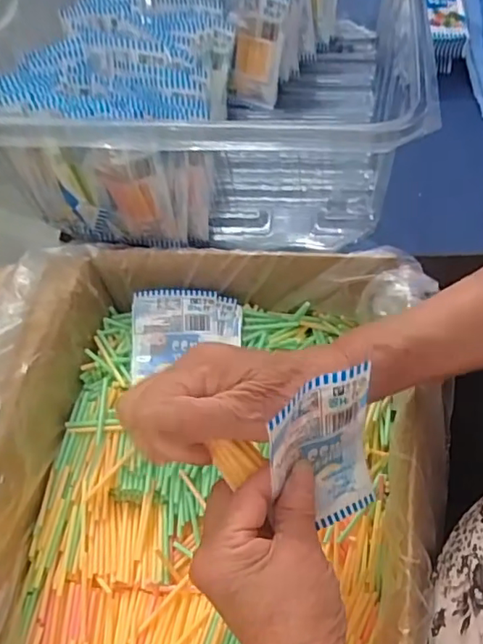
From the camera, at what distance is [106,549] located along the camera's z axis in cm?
39.6

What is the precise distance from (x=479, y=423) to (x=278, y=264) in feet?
0.731

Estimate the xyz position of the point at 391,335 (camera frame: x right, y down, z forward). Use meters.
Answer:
(0.085, 0.009, 0.301)

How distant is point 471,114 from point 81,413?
1.600 feet

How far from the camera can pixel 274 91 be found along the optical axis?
0.641 meters

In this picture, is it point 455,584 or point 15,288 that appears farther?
point 15,288

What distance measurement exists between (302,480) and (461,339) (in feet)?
0.397

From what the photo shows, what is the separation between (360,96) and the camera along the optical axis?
64.1 centimetres

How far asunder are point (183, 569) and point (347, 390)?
216 mm

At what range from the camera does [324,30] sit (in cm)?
69.5

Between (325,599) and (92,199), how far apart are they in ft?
1.260

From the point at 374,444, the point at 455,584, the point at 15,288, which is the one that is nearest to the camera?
the point at 455,584

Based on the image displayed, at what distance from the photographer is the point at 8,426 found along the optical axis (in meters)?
0.372

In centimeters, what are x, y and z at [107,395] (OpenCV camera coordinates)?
(-10.5, 6.5, 45.7)

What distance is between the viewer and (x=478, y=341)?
300mm

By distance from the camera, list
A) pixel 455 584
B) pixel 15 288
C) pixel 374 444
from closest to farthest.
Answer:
pixel 455 584, pixel 374 444, pixel 15 288

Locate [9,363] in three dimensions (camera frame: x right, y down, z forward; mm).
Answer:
(-155, 35, 400)

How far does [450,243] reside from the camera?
50.4 centimetres

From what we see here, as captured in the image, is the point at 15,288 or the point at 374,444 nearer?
the point at 374,444

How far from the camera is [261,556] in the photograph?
24.6 cm

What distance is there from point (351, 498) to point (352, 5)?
2.122ft

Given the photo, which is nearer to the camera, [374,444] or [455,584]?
[455,584]

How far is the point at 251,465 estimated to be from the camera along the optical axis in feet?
0.932
